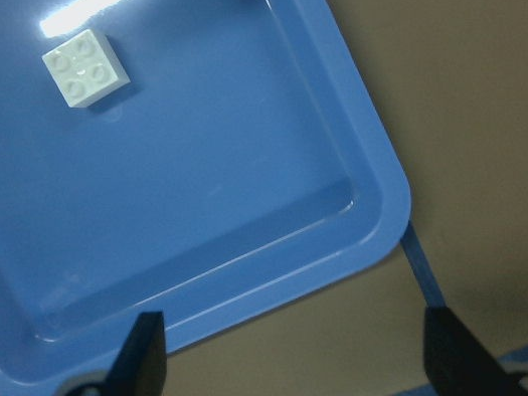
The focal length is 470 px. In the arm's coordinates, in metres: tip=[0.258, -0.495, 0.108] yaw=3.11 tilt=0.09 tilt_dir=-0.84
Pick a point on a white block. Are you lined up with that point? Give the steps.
White block: pixel (84, 66)
Going straight down, the gripper lands at: (290, 250)
Gap right in the image ≈ -0.107 m
Gap up in the image ≈ 0.103 m
Image right, in the arm's axes = (cos(yaw), sin(yaw)) = (cos(3.11), sin(3.11)) = (-1.000, 0.032)
Image up, in the arm's axes = (-sin(yaw), cos(yaw)) = (-0.032, -1.000)
Move = gap right · image right + gap up · image up = -0.107 · (-1.000, 0.032) + 0.103 · (-0.032, -1.000) = (0.104, -0.106) m
Goal = tip + move = (0.258, -0.495) + (0.104, -0.106) = (0.362, -0.601) m
Length of the move = √(0.104² + (-0.106)²) = 0.148 m
Lined up (within 0.02 m)? 0.148 ≥ 0.02, so no
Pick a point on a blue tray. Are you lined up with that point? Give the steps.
Blue tray: pixel (233, 182)
Going straight down, the gripper lands at: (290, 250)
Gap right in the image ≈ -0.032 m
Gap up in the image ≈ 0.037 m
Image right, in the arm's axes = (cos(yaw), sin(yaw)) = (cos(3.11), sin(3.11)) = (-1.000, 0.032)
Image up, in the arm's axes = (-sin(yaw), cos(yaw)) = (-0.032, -1.000)
Move = gap right · image right + gap up · image up = -0.032 · (-1.000, 0.032) + 0.037 · (-0.032, -1.000) = (0.031, -0.038) m
Goal = tip + move = (0.258, -0.495) + (0.031, -0.038) = (0.289, -0.533) m
Length of the move = √(0.031² + (-0.038)²) = 0.049 m
Lined up (within 0.02 m)? 0.049 ≥ 0.02, so no
